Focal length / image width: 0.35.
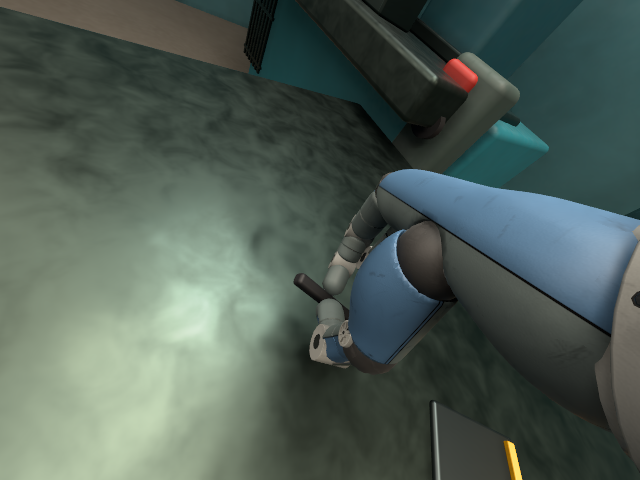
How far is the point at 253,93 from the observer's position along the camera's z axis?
61.7 cm

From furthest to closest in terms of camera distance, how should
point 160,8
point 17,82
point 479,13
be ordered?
point 160,8, point 479,13, point 17,82

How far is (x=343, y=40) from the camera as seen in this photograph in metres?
0.812

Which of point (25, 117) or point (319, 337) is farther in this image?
point (25, 117)

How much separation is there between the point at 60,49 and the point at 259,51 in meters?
1.831

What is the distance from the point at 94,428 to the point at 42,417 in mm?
37

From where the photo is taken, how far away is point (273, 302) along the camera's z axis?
326 mm

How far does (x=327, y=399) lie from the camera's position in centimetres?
28.8

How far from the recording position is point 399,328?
0.122 m

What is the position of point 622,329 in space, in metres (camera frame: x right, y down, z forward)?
(0.064, 0.019, 0.052)

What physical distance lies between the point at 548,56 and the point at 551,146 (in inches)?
32.49

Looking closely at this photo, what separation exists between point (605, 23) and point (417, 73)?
9.346 ft

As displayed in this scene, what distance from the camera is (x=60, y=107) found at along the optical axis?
34.8 cm

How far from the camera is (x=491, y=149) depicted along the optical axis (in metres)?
0.898

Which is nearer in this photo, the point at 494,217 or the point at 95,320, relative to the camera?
the point at 494,217

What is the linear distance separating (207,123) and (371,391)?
530 mm

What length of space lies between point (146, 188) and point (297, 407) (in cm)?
34.0

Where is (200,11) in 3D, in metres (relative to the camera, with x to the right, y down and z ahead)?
(-1.407, -2.690, 2.884)

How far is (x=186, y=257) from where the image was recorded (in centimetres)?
30.8

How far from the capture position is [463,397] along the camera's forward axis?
37.7 cm

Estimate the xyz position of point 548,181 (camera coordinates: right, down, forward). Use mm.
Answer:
(2270, -581, 2434)

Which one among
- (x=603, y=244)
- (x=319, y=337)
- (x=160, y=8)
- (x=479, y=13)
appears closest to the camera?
(x=603, y=244)

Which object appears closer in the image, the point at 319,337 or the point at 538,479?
the point at 319,337
